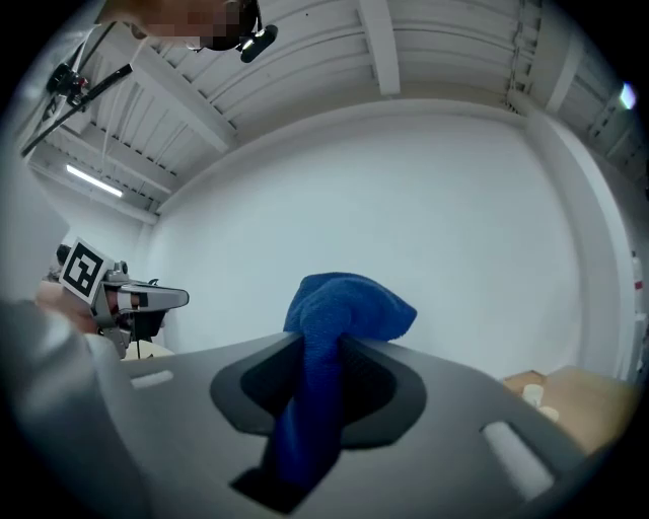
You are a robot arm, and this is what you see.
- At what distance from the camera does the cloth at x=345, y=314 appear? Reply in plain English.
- 4.2 inches.
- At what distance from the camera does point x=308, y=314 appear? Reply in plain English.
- 4.1 inches.
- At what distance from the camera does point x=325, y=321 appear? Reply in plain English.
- 4.0 inches.
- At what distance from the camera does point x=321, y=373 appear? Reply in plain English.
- 3.6 inches.
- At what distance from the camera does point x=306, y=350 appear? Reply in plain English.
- 3.8 inches.
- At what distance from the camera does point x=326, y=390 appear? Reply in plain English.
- 3.5 inches.
